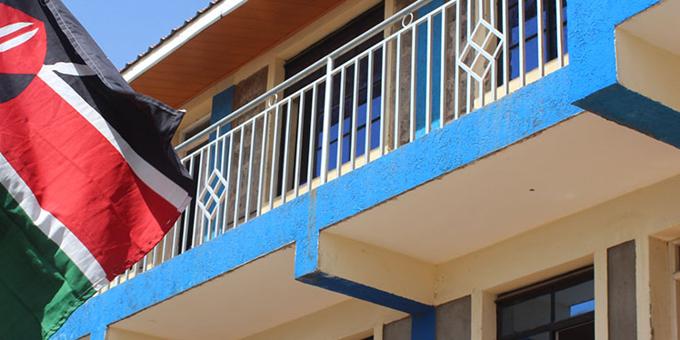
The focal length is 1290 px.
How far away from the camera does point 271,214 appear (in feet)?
32.5

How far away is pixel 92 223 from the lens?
6.62m

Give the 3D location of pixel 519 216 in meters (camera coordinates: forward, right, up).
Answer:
(9.04, 1.25, -0.33)

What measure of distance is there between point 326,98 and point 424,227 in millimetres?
1240

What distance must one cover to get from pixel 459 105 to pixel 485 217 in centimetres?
143

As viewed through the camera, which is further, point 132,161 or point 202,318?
point 202,318

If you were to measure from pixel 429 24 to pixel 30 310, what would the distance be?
3.69m

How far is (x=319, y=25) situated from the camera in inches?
493

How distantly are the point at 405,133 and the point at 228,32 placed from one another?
2.80m

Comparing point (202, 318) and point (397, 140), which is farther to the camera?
point (202, 318)

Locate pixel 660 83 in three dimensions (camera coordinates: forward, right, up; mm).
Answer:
(6991, 1714, 465)

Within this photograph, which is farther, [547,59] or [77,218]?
[547,59]

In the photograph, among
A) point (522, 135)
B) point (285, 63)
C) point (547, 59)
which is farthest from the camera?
point (285, 63)

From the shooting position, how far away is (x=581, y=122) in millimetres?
7703

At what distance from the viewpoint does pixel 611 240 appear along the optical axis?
861 centimetres

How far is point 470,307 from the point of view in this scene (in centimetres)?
945

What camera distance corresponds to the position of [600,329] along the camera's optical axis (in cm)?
842

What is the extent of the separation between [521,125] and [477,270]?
191cm

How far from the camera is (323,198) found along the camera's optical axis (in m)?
9.39

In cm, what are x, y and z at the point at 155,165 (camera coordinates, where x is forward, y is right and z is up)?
(696, -100, 3)

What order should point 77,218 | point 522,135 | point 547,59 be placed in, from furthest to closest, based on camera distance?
point 547,59
point 522,135
point 77,218

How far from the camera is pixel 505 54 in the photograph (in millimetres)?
8244

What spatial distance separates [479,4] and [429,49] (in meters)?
0.67
